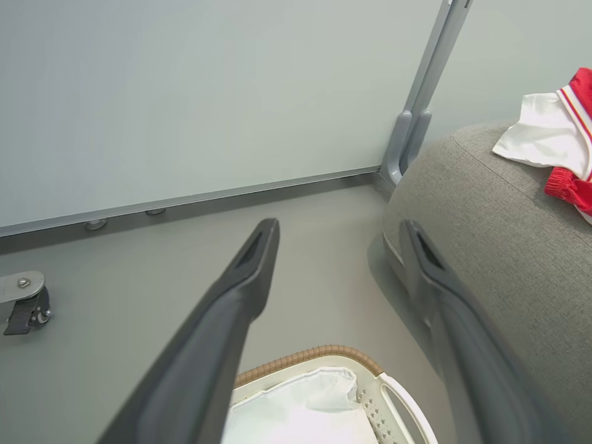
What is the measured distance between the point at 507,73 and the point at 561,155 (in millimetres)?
599

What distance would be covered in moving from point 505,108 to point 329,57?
66.7 cm

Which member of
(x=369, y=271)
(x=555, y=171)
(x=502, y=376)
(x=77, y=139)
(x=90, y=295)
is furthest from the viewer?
(x=369, y=271)

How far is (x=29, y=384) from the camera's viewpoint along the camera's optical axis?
1.428ft

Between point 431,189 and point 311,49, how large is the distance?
312 millimetres

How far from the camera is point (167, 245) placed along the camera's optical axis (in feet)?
2.046

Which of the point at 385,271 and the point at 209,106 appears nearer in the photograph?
the point at 209,106

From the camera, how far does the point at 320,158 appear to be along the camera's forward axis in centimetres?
69.3

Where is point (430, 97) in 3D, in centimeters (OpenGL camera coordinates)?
(33.0, 30.5, -69.5)

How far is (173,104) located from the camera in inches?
19.19

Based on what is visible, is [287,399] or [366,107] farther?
[366,107]

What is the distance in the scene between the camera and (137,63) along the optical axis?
42.9 cm

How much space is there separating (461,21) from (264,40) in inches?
17.12

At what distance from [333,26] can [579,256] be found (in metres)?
0.487

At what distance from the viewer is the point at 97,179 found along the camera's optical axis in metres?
0.523

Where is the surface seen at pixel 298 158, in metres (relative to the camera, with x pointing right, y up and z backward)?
(0.008, 0.140, -0.668)

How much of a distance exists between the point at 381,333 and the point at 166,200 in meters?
0.473

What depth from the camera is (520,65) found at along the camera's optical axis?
73.8cm

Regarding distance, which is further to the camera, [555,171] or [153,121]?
[153,121]

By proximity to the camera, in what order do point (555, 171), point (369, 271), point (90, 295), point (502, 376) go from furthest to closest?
point (369, 271) → point (90, 295) → point (555, 171) → point (502, 376)

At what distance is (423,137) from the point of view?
77.2 centimetres

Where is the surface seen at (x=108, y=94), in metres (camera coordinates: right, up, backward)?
(-0.261, 0.179, -0.442)

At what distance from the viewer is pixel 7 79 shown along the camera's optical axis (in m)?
0.386
